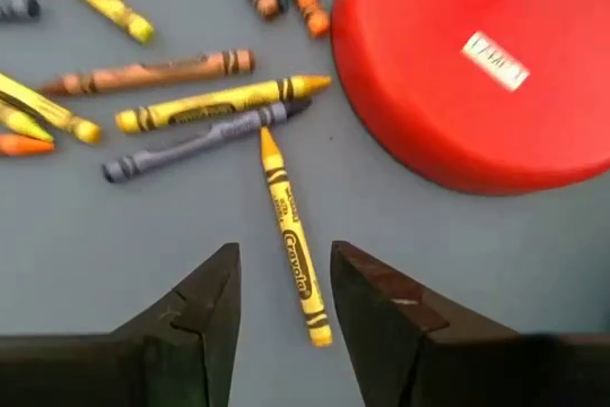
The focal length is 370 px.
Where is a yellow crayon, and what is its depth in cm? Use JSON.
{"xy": [271, 158], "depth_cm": 15.2}
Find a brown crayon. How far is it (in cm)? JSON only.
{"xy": [209, 66], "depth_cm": 15.5}
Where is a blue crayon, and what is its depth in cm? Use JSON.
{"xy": [121, 170], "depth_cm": 14.9}
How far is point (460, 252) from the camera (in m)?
0.16
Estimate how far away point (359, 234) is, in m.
0.16
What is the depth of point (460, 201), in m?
0.16
